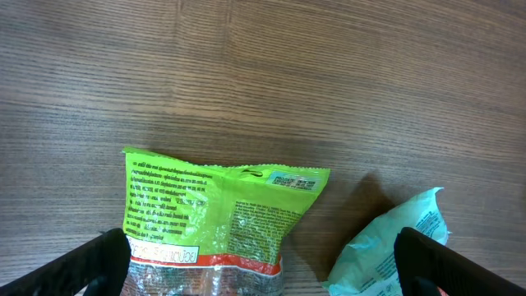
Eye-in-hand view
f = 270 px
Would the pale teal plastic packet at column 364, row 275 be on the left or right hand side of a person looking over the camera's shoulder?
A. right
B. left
A.
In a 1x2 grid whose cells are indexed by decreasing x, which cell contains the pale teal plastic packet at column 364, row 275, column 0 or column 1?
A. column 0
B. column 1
A.
